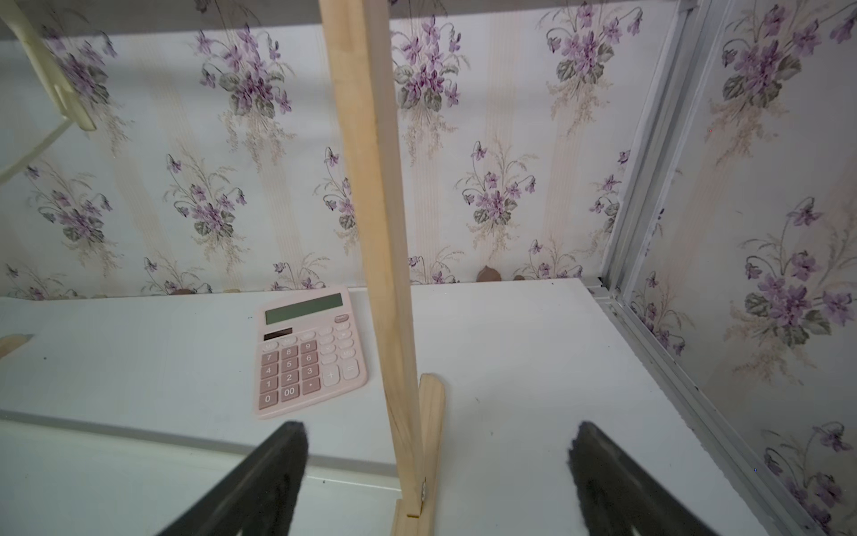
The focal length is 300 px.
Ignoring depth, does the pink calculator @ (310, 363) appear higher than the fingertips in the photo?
Yep.

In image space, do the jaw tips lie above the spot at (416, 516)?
Yep.

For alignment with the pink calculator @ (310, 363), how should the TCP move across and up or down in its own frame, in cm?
To center the pink calculator @ (310, 363) on the tool axis, the gripper moves 14.3 cm to the left and 16.3 cm down.

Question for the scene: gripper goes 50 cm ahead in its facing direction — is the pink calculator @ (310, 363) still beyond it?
Nope

